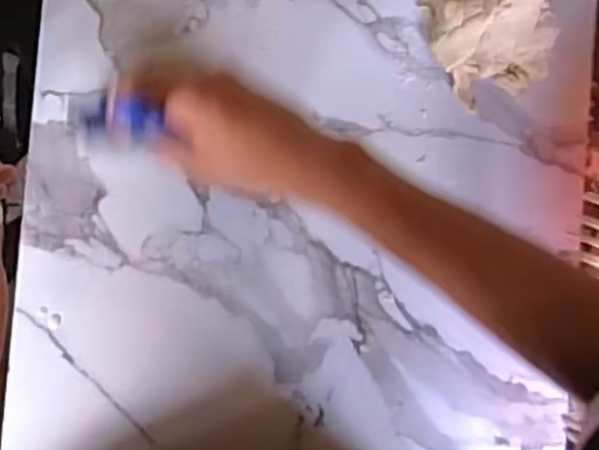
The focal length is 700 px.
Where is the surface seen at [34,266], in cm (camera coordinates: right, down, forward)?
(-22.4, 3.4, 58.9)

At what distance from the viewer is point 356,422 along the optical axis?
2.133ft

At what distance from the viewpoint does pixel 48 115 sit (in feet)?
1.883

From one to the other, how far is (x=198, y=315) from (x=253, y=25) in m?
0.257

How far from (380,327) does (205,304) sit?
0.513ft

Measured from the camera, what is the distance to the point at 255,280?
62.2cm

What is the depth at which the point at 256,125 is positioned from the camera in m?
0.416

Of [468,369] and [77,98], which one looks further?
[468,369]

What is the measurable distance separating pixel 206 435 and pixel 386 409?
159mm

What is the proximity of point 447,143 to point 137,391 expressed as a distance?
1.135 ft

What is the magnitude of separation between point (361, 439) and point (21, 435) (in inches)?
11.36

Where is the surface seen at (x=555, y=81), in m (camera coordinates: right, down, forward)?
(0.233, -0.133, 0.645)

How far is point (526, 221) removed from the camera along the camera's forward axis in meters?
0.661

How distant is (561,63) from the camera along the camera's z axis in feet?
2.105

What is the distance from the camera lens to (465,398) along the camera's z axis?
672mm

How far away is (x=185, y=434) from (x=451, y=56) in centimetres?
40.0

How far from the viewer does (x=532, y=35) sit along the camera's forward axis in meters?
0.604

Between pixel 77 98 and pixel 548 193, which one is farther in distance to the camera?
pixel 548 193

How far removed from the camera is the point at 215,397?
630mm

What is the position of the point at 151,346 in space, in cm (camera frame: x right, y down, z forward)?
(-12.8, 10.1, 61.5)

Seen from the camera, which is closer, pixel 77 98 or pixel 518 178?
pixel 77 98
